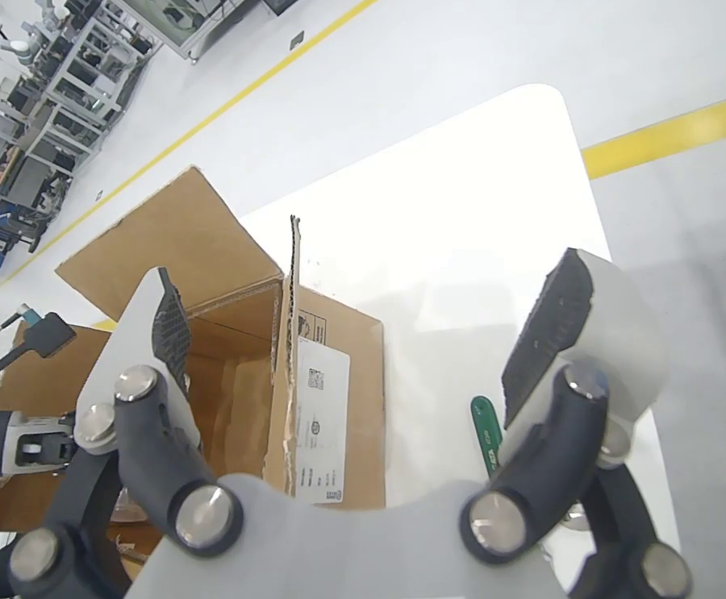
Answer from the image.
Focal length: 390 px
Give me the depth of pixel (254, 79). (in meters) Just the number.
2.349

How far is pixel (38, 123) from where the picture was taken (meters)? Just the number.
4.020

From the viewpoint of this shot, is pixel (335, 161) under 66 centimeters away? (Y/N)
N

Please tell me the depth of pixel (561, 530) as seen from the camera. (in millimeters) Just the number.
309

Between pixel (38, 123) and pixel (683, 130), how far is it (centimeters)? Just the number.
570.6

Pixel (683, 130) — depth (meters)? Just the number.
0.859

